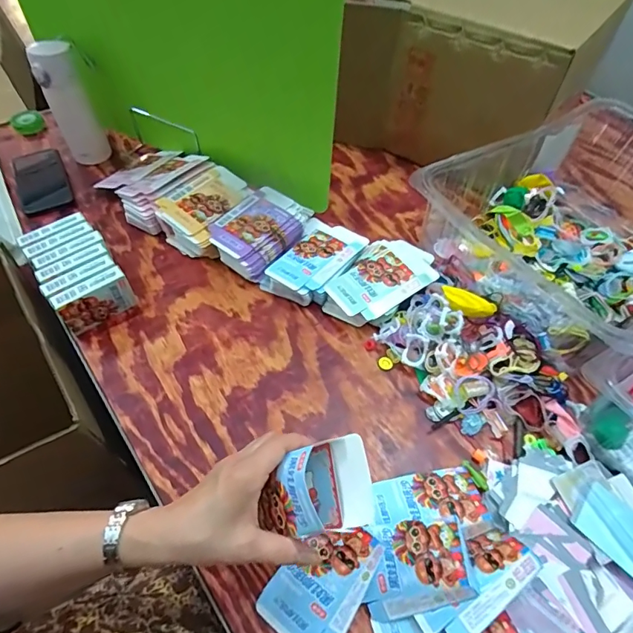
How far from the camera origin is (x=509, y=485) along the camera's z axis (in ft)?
1.60

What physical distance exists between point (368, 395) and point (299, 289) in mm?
176

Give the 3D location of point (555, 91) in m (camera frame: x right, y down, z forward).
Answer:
(0.350, -0.330, 0.649)

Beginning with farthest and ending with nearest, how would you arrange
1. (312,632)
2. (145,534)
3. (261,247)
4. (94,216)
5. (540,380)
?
(94,216), (261,247), (540,380), (312,632), (145,534)

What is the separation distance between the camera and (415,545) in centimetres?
42.8

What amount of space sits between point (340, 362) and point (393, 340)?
8.1 cm

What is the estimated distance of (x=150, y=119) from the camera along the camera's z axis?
0.81 m

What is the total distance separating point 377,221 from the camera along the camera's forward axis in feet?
2.48

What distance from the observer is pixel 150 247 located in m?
0.71

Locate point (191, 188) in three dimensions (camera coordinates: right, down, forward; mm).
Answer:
(-202, -207, 717)

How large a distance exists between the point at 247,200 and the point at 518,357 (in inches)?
18.00

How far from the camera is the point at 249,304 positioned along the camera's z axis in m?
0.64

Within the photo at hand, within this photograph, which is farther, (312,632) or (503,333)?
(503,333)

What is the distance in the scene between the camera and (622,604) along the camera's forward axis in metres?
0.45

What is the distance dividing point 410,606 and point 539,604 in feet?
0.42

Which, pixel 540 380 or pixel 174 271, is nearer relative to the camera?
pixel 540 380

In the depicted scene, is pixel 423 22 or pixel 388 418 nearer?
pixel 388 418

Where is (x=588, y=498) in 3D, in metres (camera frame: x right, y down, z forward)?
(0.295, 0.197, 0.482)

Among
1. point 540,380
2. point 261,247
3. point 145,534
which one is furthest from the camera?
point 261,247

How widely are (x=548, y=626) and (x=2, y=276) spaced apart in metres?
0.78

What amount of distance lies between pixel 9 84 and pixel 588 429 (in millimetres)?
1363

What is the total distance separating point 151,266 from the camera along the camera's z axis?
680mm

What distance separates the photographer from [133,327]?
619 mm
